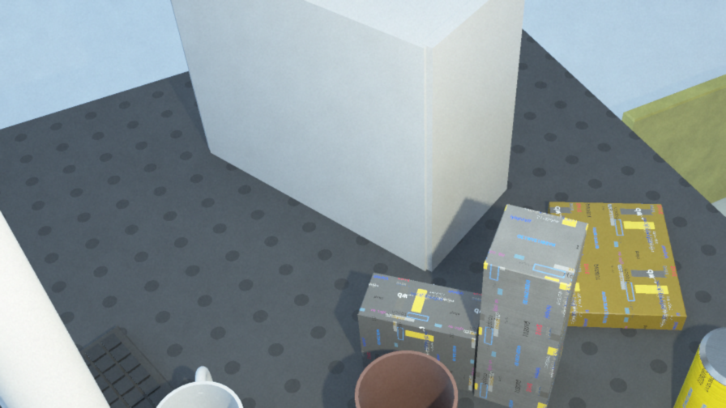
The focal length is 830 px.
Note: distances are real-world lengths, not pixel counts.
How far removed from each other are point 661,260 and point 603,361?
140 millimetres

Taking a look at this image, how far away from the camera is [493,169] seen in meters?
0.968

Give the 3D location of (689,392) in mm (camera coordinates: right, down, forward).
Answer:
(296, 171, 748)

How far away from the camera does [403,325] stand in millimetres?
789

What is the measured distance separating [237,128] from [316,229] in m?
0.162

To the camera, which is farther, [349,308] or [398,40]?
[349,308]

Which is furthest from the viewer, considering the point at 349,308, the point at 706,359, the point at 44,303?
the point at 349,308

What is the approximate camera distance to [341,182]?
94.9 cm

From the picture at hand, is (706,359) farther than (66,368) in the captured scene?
Yes

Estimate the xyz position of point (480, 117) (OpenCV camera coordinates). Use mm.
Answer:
(125, -91, 874)

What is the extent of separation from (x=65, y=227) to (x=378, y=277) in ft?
1.445

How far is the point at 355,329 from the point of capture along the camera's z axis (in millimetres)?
900

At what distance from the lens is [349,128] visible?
0.873 meters

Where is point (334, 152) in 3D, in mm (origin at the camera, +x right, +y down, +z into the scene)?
(-32, -57, 920)

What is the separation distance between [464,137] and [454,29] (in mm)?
149

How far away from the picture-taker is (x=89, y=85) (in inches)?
109.10

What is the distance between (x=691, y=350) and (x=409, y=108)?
0.391m

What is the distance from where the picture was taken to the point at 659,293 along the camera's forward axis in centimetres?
87.9

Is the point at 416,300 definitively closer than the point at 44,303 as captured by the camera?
No

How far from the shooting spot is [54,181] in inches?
42.97

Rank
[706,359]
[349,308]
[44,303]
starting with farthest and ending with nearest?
1. [349,308]
2. [706,359]
3. [44,303]

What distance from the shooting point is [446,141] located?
32.65 inches

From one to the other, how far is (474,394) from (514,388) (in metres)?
0.051
